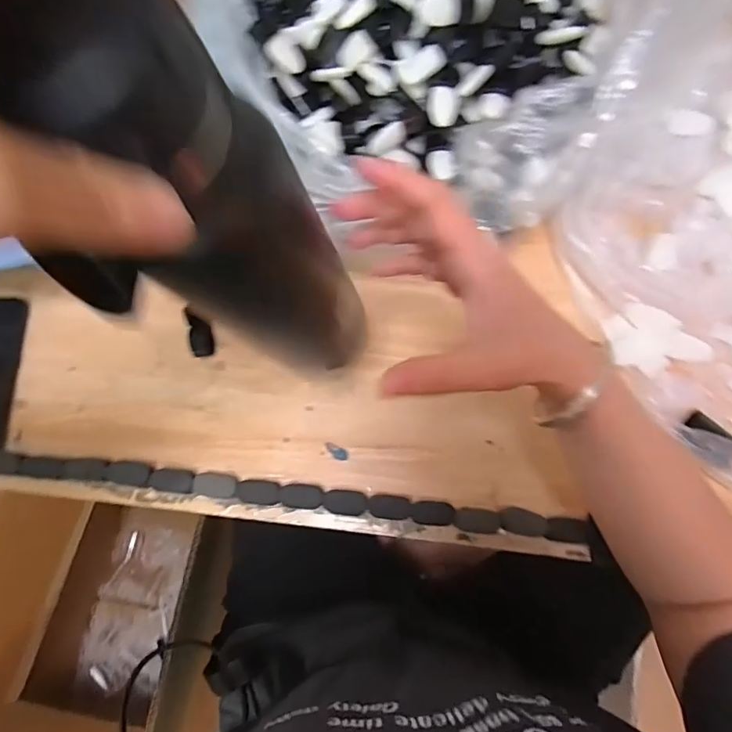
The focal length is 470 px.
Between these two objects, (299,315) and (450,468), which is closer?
(299,315)

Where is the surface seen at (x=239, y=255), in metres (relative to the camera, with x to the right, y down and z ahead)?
(-0.047, -0.041, 0.179)

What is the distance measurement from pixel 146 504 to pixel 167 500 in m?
0.02

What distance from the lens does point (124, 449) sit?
445 mm

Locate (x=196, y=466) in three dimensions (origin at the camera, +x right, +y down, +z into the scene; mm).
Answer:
(-156, 92, 437)

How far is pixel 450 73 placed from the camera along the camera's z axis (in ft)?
1.33

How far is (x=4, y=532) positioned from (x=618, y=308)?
2.967 ft

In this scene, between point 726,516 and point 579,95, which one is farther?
point 579,95

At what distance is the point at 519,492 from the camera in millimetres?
410

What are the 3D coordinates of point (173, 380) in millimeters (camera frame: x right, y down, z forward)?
(-185, 15, 460)

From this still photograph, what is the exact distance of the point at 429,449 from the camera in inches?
16.99

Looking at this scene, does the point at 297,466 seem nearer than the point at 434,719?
No

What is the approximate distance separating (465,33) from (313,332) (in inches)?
12.57

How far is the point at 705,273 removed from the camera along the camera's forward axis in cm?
45.0

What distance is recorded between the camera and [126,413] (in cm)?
45.8

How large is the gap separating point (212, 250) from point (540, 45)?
40.1 cm

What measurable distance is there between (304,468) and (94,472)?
17.9 cm

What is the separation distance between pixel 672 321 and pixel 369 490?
312 mm

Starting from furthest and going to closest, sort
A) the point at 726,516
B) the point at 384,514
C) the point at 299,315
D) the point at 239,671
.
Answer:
the point at 239,671 > the point at 384,514 > the point at 726,516 > the point at 299,315

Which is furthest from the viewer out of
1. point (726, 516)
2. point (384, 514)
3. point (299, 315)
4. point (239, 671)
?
point (239, 671)

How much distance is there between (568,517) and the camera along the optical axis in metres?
0.39

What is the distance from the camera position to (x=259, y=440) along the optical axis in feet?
1.44

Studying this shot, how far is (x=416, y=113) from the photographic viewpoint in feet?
1.39
